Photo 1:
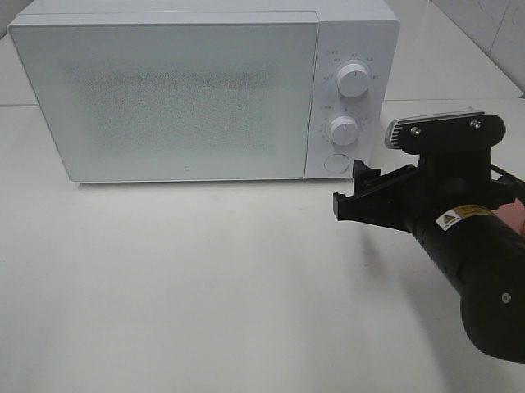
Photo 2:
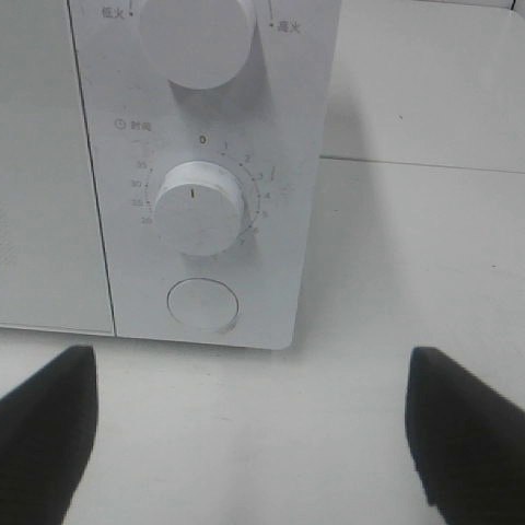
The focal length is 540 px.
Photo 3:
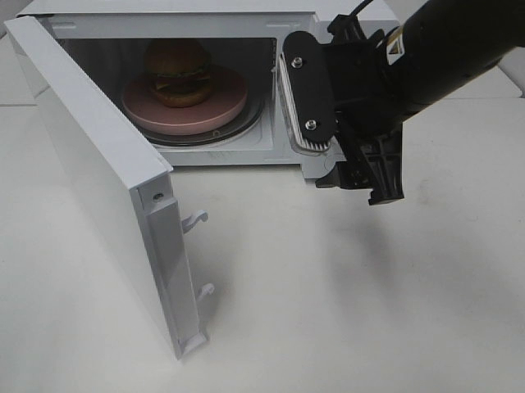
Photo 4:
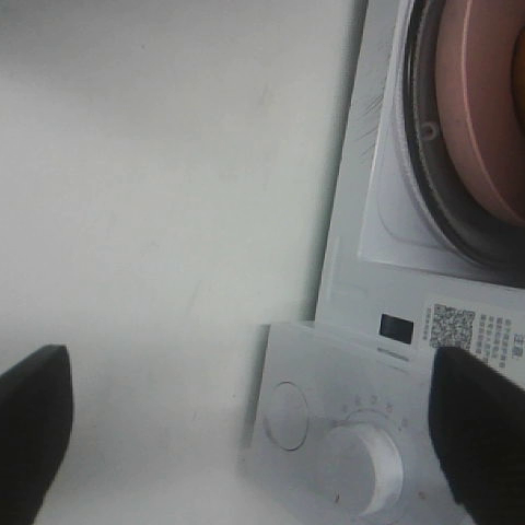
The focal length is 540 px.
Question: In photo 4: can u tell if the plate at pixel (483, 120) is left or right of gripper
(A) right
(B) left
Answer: (A) right

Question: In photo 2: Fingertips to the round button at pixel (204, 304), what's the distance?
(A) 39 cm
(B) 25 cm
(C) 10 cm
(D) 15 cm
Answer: (D) 15 cm

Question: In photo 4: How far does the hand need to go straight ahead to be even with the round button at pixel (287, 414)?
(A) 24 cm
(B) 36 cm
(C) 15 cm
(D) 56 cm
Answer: (C) 15 cm

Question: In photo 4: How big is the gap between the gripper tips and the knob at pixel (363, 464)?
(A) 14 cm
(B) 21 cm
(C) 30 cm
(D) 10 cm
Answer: (A) 14 cm

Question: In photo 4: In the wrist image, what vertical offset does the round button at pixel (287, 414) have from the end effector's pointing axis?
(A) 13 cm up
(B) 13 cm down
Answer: (B) 13 cm down

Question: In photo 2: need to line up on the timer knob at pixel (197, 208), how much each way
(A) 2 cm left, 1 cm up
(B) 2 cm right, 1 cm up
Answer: (A) 2 cm left, 1 cm up

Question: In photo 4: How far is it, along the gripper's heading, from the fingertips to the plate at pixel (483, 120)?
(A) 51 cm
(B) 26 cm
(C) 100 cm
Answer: (B) 26 cm

